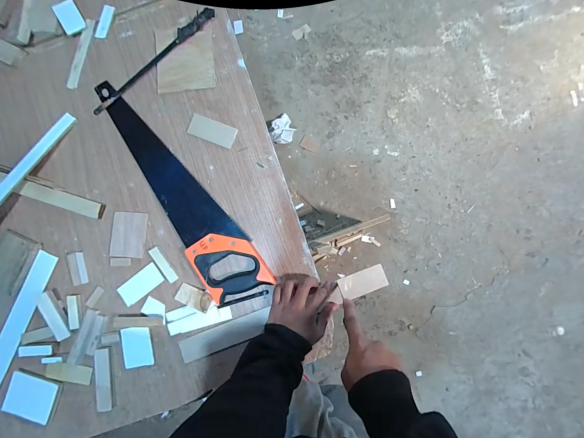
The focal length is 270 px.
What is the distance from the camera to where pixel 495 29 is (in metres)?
1.37

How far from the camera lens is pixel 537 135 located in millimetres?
1306

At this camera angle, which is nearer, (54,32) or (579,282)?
(54,32)

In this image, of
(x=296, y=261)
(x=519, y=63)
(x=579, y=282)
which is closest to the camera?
(x=296, y=261)

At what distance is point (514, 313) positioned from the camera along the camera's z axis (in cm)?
121.2

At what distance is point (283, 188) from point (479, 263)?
1.16m

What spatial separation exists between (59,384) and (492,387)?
1.55 meters

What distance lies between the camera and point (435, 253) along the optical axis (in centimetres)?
126.3

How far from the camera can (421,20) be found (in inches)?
53.94

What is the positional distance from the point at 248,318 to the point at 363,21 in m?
1.52

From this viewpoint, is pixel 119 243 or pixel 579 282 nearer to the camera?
pixel 119 243

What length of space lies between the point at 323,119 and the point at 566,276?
4.293 feet

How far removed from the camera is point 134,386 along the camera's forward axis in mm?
515

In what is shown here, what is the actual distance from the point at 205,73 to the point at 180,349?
1.812 feet

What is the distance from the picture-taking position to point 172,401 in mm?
513

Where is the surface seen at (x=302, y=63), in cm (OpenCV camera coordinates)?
(5.1, -76.9, 135.1)

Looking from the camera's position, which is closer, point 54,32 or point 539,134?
point 54,32

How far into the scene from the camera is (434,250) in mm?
1265

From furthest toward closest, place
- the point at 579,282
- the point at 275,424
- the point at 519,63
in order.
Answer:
the point at 519,63
the point at 579,282
the point at 275,424

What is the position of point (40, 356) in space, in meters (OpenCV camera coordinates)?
(-0.482, 0.263, 0.511)

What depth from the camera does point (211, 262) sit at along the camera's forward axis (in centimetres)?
50.3

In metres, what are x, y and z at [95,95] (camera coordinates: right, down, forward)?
(-0.408, -0.255, 0.560)

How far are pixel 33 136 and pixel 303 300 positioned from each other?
0.64 metres
